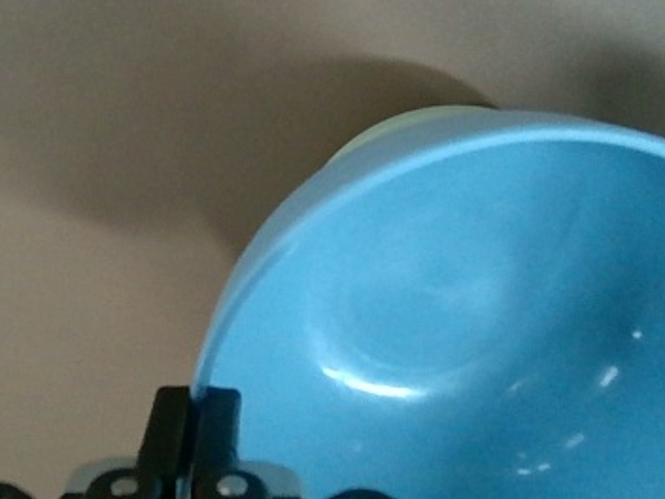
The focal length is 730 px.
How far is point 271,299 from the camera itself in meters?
0.182

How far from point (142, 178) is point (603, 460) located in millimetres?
206

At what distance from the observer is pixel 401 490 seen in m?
0.208

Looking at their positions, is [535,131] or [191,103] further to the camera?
[191,103]

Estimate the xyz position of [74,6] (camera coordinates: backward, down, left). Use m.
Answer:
(-0.267, -0.094, 0.100)

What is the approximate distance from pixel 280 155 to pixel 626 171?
17.0cm

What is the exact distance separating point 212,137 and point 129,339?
0.118 metres

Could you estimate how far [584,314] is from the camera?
200 mm

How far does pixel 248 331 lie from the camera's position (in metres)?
0.178

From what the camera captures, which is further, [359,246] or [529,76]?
[529,76]

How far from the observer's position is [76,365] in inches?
14.38

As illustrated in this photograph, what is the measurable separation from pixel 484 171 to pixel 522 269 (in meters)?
0.032

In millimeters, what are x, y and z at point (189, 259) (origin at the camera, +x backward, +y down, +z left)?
(-339, 5, 67)

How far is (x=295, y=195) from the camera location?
0.506ft

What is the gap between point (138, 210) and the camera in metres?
0.321

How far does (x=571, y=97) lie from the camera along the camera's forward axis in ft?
1.047

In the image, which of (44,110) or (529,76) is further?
(529,76)

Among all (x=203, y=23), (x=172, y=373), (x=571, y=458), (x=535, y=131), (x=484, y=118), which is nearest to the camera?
(x=535, y=131)

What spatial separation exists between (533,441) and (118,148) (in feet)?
0.643

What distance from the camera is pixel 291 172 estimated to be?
0.321 meters

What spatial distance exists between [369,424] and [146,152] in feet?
0.521

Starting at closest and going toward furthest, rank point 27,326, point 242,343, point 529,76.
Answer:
1. point 242,343
2. point 529,76
3. point 27,326

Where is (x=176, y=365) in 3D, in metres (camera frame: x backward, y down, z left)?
(-0.373, 0.059, 0.080)
